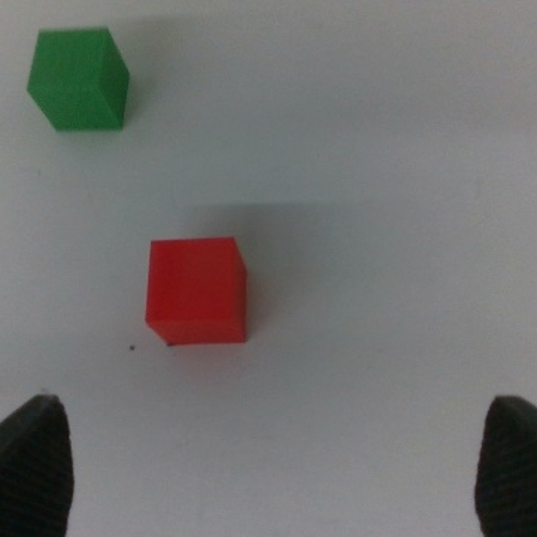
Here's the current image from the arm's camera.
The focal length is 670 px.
Query: As seen from the camera, a string stretched from the green cube at 79,81 to the gripper would run in which direction, right or left?
Result: Right.
Query: After a horizontal flip of the picture, which one should I tell a viewer is the leftmost, the red cube at 197,290 or the green cube at 79,81?
Result: The red cube.
